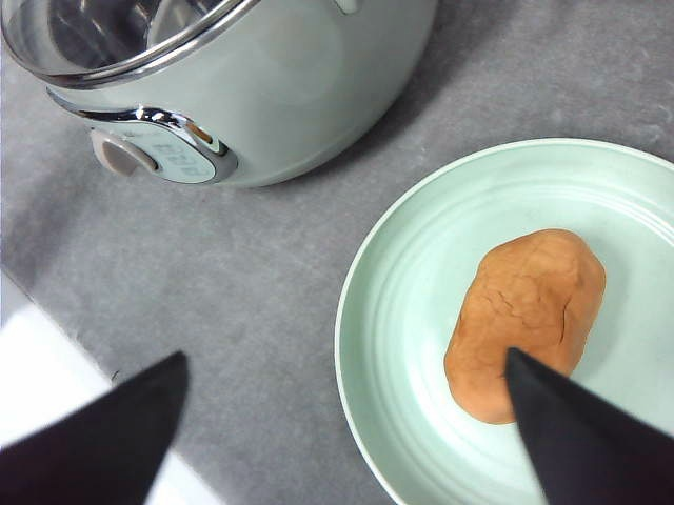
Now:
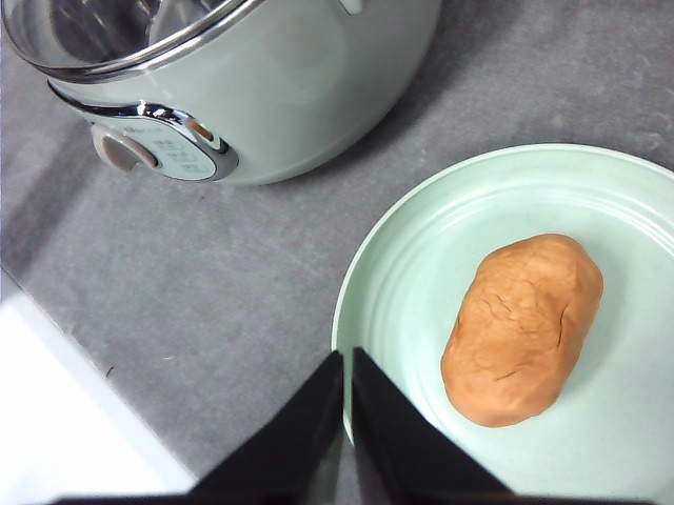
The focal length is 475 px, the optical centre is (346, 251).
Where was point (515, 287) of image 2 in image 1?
[516, 283]
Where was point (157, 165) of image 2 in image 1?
[157, 169]
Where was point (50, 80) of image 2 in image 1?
[49, 87]
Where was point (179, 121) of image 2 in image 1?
[178, 125]
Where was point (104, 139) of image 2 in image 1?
[104, 144]
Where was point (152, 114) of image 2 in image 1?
[150, 118]
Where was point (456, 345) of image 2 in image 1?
[458, 343]
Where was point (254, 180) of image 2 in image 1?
[254, 182]
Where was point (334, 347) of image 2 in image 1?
[337, 348]
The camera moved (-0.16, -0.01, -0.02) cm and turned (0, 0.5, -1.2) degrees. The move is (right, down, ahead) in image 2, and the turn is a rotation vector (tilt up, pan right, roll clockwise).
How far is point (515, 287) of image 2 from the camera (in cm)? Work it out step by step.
In image 1: (516, 283)
Lens distortion: small
Corrected for the turn = (516, 283) rotated by (0, -0.5, 1.2) degrees = (511, 286)
Parallax in x = 511 − 515 = -4 px, too small to triangulate
Depth ≈ 20.0 cm
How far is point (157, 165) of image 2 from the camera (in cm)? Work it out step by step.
In image 1: (157, 169)
Lens distortion: small
Corrected for the turn = (157, 169) rotated by (0, -0.5, 1.2) degrees = (154, 165)
Parallax in x = 154 − 157 = -3 px, too small to triangulate
Depth ≈ 28.4 cm
